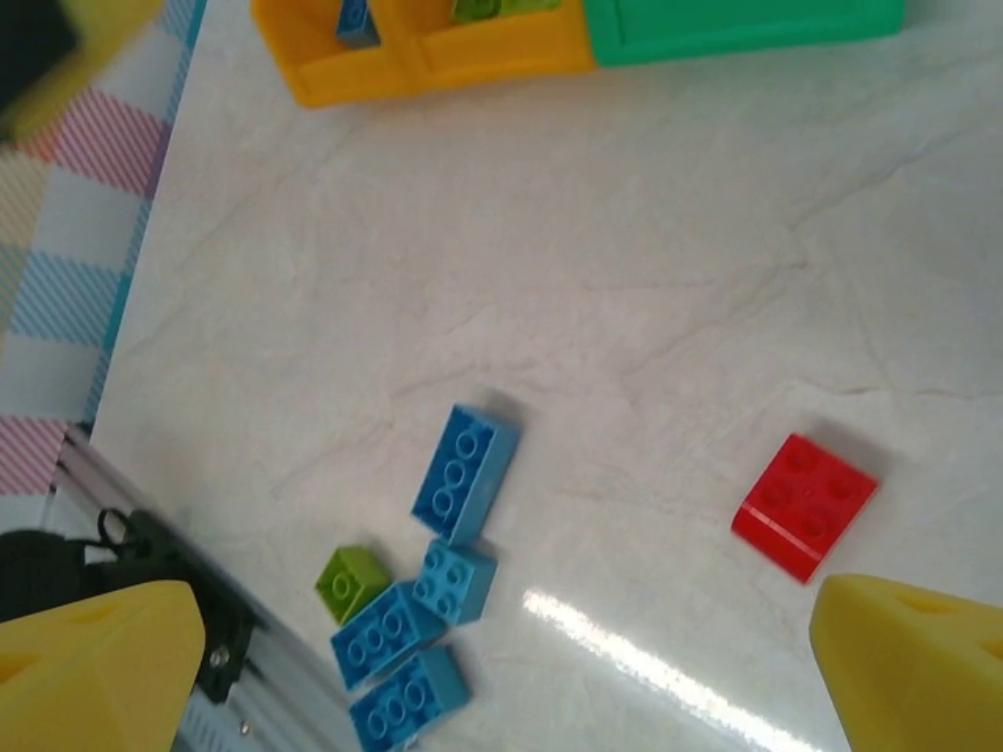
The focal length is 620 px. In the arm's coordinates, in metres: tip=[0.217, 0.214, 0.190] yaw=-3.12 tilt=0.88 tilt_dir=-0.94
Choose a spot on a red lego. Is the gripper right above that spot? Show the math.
Red lego: at (809, 494)
Where the gripper would land: (765, 554)
Offset right in the picture ≈ 0.017 m
Offset up in the picture ≈ 0.021 m
Picture right, in the arm's axes = (cos(yaw), sin(yaw)) = (cos(-3.12), sin(-3.12)) = (-1.000, -0.022)
Picture up, in the arm's axes = (-sin(yaw), cos(yaw)) = (0.022, -1.000)
Move = offset right × picture right + offset up × picture up = 0.017 × (-1.000, -0.022) + 0.021 × (0.022, -1.000) = (-0.017, -0.021) m
New position = tip + move = (0.217, 0.214) + (-0.017, -0.021) = (0.200, 0.193) m
Distance to move = √((-0.017)² + (-0.021)²) = 0.027 m
Lined up (within 0.02 m)? 0.027 ≥ 0.02, so no
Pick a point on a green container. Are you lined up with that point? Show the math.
Green container: at (629, 30)
Where the gripper would land: (765, 554)
Offset right in the picture ≈ -0.024 m
Offset up in the picture ≈ 0.218 m
Picture right, in the arm's axes = (cos(yaw), sin(yaw)) = (cos(-3.12), sin(-3.12)) = (-1.000, -0.022)
Picture up, in the arm's axes = (-sin(yaw), cos(yaw)) = (0.022, -1.000)
Move = offset right × picture right + offset up × picture up = -0.024 × (-1.000, -0.022) + 0.218 × (0.022, -1.000) = (0.029, -0.217) m
New position = tip + move = (0.217, 0.214) + (0.029, -0.217) = (0.246, -0.003) m
Distance to move = √(0.029² + (-0.217)²) = 0.219 m
Lined up (within 0.02 m)? 0.219 ≥ 0.02, so no
